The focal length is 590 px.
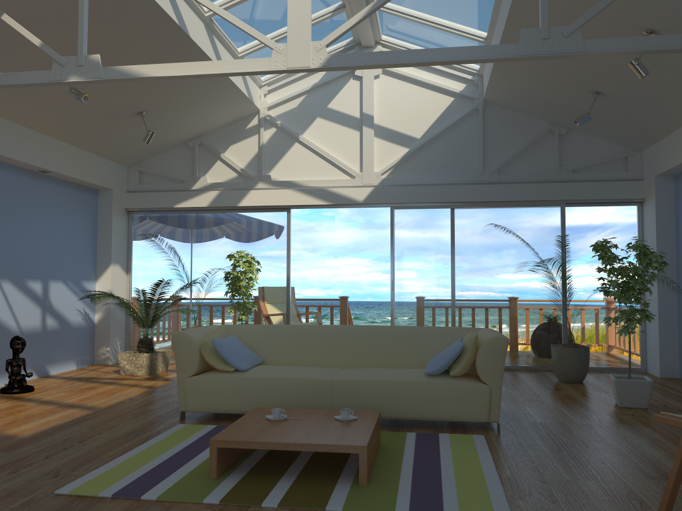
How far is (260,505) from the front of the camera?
2.64 metres

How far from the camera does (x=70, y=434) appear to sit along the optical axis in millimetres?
3922

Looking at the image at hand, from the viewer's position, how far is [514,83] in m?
6.31

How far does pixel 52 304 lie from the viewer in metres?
6.55

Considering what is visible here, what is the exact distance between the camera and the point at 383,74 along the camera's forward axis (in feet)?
24.3

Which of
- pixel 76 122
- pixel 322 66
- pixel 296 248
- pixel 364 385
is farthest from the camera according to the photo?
pixel 296 248

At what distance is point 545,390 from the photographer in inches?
221

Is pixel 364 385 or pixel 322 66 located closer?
pixel 322 66

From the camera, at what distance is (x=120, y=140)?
6.94 metres

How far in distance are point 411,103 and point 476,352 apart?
414cm

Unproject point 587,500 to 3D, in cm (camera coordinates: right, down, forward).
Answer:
(114, 113, 273)

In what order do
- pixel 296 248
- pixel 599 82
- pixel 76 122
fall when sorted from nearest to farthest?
1. pixel 599 82
2. pixel 76 122
3. pixel 296 248

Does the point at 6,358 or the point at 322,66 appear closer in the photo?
the point at 322,66

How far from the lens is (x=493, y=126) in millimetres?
7185

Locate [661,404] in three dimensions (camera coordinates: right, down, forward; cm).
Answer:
(268, 125, 495)

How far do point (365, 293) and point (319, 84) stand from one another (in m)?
7.14

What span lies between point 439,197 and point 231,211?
8.73 ft

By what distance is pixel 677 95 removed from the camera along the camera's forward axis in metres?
5.19

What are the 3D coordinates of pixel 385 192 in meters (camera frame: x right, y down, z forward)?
(0.55, -0.77, 7.24)

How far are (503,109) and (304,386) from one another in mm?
4629

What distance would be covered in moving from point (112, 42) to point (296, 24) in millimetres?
2367

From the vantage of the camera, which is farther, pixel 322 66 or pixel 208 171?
pixel 208 171

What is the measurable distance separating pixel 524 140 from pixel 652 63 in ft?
7.66
